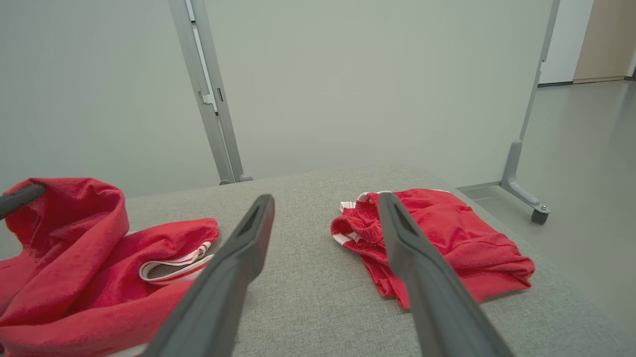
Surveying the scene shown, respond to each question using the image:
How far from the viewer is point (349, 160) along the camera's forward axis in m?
0.861

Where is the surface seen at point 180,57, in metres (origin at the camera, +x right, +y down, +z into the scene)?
(-0.347, -0.305, 0.651)

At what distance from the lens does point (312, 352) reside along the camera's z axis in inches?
8.20

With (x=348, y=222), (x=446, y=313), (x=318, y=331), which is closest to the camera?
(x=446, y=313)

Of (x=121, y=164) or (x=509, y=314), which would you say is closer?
(x=509, y=314)

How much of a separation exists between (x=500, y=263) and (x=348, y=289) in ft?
0.474

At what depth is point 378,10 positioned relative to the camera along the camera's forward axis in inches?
26.83

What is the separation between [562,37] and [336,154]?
2960mm

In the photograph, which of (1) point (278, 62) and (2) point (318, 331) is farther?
(1) point (278, 62)

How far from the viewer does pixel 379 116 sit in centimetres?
81.0

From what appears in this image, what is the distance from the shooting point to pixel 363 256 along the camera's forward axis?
288mm

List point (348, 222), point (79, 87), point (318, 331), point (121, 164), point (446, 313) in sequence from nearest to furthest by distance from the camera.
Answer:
point (446, 313) < point (318, 331) < point (348, 222) < point (79, 87) < point (121, 164)

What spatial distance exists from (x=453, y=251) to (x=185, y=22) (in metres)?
0.739

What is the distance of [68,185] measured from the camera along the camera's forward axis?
25.9 cm

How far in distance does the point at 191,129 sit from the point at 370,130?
1.730ft

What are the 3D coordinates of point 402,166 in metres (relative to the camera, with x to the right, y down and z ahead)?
(0.174, -0.025, 0.540)

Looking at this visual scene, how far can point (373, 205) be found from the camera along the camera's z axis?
0.330m

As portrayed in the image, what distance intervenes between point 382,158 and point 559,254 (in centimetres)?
58.2

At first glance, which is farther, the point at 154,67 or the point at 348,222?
the point at 154,67

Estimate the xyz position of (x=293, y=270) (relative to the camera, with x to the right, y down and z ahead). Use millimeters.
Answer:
(-26, 99, 280)

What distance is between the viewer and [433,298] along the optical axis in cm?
6.5

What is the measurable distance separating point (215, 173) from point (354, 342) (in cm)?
69.2

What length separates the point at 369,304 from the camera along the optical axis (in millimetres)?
242
